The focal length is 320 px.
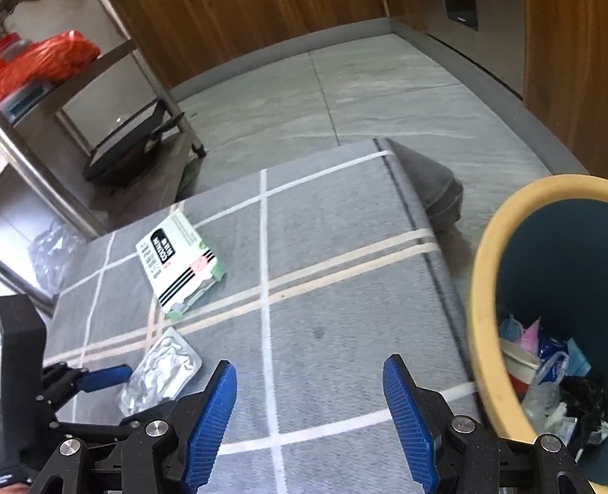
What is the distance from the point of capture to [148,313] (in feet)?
0.968

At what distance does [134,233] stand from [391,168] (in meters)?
0.334

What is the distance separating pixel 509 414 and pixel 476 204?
492mm

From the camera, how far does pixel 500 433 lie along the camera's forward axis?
0.118 m

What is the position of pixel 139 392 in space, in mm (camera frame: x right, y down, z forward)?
(-149, 125, 233)

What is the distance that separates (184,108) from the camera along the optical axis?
1400 millimetres

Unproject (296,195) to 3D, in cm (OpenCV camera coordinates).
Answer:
(-0.8, -5.3, 32.2)

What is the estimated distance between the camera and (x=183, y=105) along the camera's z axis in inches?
56.42

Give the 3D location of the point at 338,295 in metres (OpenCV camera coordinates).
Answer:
(0.026, 0.036, 0.235)

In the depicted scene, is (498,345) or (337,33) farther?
(337,33)

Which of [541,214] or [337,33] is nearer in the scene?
[541,214]

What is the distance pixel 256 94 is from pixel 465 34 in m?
0.816

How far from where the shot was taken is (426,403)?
0.079 metres

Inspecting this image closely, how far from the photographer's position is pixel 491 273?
6.69 inches

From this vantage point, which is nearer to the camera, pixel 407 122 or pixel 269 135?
pixel 407 122

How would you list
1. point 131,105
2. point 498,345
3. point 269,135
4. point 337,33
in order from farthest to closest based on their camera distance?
point 337,33, point 131,105, point 269,135, point 498,345

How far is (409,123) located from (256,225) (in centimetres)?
60.9

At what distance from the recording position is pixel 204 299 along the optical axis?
0.917 ft

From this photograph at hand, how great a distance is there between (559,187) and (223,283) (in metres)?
0.309

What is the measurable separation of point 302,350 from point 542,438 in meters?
0.177

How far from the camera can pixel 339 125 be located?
819mm

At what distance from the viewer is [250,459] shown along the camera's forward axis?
175 mm

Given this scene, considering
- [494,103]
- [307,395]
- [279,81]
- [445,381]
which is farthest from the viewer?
[279,81]
